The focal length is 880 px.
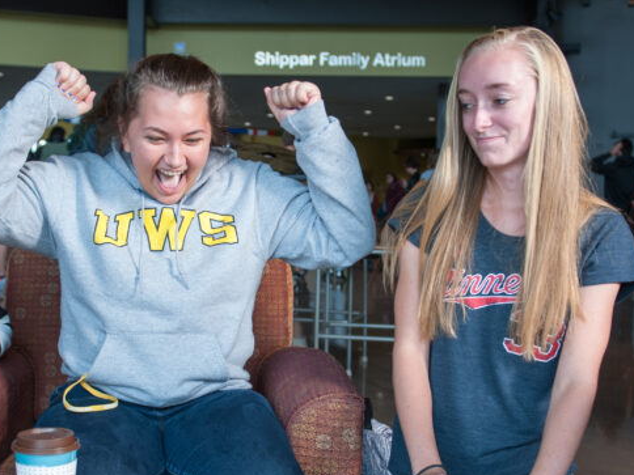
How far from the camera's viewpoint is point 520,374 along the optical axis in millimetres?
1802

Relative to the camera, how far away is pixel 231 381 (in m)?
2.01

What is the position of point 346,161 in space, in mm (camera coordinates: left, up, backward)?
(-65, 173, -2068)

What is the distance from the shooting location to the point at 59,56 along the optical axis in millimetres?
10495

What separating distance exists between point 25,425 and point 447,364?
3.69 ft

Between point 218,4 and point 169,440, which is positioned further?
point 218,4

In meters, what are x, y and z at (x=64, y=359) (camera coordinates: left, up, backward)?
(0.59, -0.28, -2.01)

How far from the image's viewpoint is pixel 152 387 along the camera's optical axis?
6.31ft

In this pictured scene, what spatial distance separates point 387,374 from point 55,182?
3.22m

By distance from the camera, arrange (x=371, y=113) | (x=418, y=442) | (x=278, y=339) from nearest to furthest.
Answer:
(x=418, y=442)
(x=278, y=339)
(x=371, y=113)

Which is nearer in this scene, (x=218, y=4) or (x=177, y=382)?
(x=177, y=382)

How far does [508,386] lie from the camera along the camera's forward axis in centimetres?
180

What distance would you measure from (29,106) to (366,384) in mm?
3150

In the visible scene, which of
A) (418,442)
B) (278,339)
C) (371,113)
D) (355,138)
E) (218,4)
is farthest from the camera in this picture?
(355,138)

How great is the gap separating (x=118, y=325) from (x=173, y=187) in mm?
338

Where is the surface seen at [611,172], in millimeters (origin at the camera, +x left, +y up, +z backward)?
(-2968, 646, -9286)

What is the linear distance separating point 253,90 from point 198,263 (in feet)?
35.9

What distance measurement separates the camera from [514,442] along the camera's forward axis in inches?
70.9

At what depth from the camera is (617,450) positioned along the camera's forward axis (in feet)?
11.8

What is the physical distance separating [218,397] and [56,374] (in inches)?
24.1

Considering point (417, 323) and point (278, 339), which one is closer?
point (417, 323)

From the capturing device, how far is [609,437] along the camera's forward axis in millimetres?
3788

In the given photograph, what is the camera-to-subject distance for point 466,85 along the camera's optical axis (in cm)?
182
